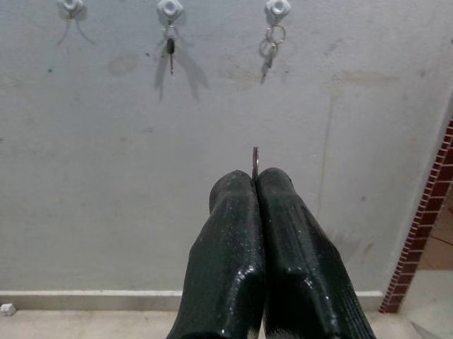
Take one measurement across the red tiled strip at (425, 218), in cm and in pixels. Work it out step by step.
Real size ≈ 6.5 cm
Edge pixels: (415, 214), (435, 222)
Apparent size = √((435 - 415)² + (222 - 214)²) = 22 px
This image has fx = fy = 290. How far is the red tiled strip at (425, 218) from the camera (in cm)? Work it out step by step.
Distance = focal length × real size / apparent size = 290 × 6.5 / 22 = 85.7 cm
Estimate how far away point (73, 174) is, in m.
0.819
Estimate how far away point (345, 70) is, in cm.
69.8
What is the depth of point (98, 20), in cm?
65.0
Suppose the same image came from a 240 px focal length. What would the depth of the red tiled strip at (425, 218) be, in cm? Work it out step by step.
Distance = focal length × real size / apparent size = 240 × 6.5 / 22 = 70.9 cm
